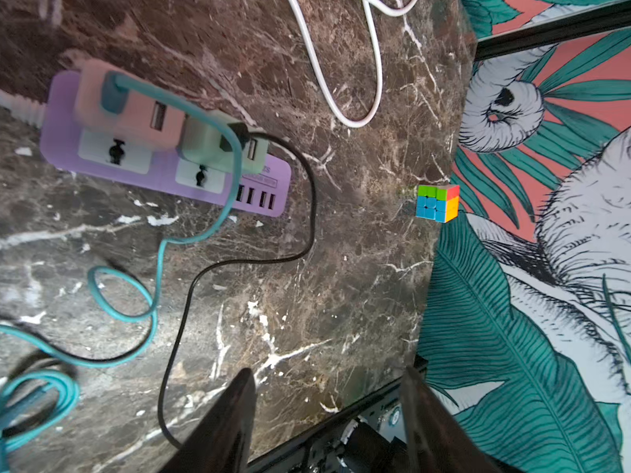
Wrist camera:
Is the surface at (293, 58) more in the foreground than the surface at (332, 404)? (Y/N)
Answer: Y
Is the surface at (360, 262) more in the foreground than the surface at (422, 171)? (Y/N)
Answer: Y
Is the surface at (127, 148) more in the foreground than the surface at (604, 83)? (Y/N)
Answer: Y
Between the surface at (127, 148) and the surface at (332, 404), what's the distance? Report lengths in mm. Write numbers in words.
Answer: Three hundred ninety-nine millimetres
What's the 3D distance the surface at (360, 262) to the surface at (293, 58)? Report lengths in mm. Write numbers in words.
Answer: Two hundred fifty-eight millimetres
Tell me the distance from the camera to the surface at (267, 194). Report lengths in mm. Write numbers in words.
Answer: Two hundred thirty-three millimetres
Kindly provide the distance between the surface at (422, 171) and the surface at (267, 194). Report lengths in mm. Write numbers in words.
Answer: Three hundred fifty-nine millimetres
